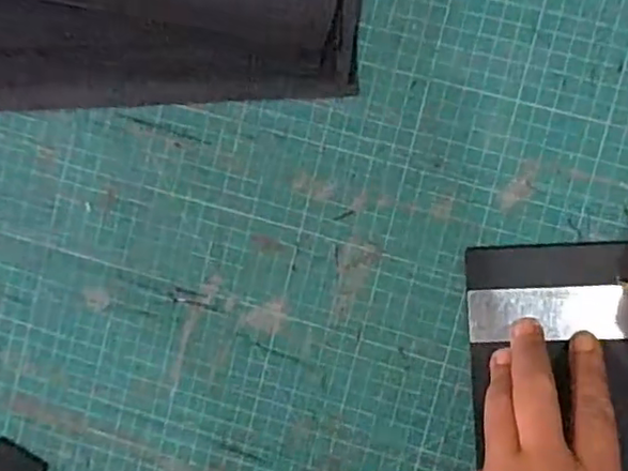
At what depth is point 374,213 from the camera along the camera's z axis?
1.233 feet

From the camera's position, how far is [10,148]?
436 mm

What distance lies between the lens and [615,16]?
33.4 cm

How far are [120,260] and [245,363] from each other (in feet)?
0.32

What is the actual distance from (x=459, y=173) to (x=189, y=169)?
6.25 inches

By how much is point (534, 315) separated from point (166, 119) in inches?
9.44

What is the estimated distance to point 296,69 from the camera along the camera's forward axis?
38.4 centimetres

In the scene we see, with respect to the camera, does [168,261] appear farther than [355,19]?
Yes

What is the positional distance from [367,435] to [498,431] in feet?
0.33

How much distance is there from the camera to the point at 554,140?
0.35 meters

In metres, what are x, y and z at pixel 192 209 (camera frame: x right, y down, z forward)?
(-0.069, -0.016, 0.404)

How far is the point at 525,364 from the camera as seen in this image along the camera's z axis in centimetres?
31.6

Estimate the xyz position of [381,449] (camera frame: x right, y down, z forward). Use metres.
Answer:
(0.041, 0.122, 0.385)

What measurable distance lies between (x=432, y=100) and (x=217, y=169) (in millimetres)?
131

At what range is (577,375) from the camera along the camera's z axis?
322 millimetres

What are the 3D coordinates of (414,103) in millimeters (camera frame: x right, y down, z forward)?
(58, -74, 366)

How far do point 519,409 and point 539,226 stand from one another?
103 mm

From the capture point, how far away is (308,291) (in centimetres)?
39.0

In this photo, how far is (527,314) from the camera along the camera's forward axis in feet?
1.15
